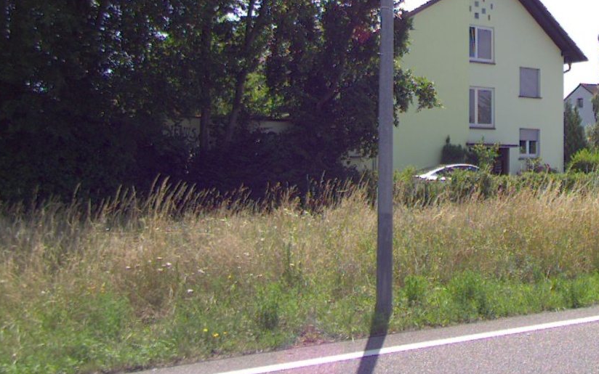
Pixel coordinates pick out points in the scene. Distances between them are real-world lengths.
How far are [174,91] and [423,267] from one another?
9933 mm

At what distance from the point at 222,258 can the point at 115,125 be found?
35.3ft

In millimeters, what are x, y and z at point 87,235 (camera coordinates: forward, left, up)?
(8533, 2437, -532)

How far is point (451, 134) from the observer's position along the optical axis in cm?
2930

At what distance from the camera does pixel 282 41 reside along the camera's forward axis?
22962 millimetres

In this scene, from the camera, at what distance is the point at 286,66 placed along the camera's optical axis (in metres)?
22.1

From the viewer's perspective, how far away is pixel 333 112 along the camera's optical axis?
68.8 feet

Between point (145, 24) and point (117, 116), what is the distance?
535cm

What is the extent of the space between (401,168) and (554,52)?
14.7 meters

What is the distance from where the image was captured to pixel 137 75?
16.9m

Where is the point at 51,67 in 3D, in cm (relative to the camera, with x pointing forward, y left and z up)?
(1333, 451, 211)

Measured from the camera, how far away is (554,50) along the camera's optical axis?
3313 cm

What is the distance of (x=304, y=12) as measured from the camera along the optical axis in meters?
20.9

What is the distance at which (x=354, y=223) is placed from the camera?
28.1ft

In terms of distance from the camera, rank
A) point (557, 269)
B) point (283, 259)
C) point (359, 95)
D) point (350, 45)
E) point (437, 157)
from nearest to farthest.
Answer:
point (283, 259) < point (557, 269) < point (359, 95) < point (350, 45) < point (437, 157)

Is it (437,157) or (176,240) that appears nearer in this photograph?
(176,240)

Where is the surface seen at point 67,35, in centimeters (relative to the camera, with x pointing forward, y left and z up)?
(1328, 421, 267)

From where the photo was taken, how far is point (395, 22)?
1972cm

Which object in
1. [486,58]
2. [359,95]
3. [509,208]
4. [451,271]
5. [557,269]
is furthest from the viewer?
[486,58]

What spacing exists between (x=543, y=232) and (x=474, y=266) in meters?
1.27

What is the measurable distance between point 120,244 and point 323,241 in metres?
2.35

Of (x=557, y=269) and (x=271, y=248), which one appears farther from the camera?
(x=557, y=269)

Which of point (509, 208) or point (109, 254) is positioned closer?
point (109, 254)
